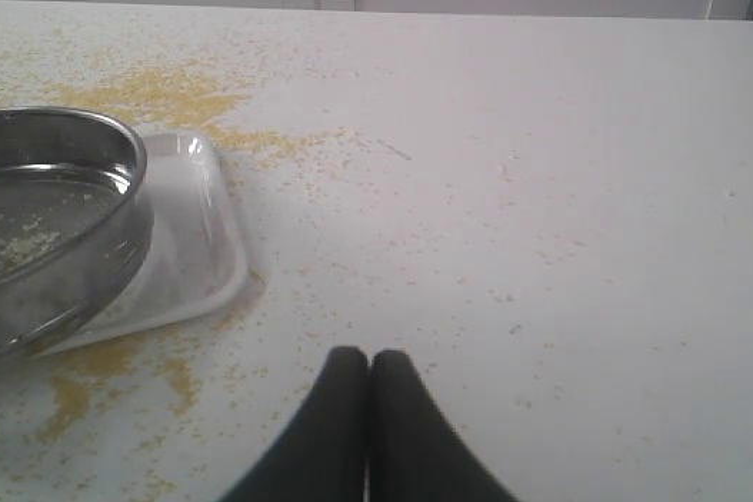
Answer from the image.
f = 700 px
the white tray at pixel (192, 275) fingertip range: 11 in.
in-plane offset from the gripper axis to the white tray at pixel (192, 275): Left 4 in, then down 4 in.
